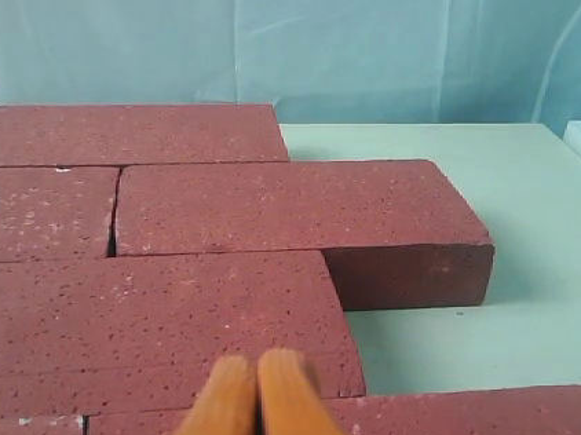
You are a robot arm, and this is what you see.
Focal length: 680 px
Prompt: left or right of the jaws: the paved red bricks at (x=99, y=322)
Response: left

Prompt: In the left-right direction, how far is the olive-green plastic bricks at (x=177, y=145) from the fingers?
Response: no olive-green plastic bricks visible

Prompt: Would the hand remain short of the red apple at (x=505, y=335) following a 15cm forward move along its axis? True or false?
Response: not in this picture

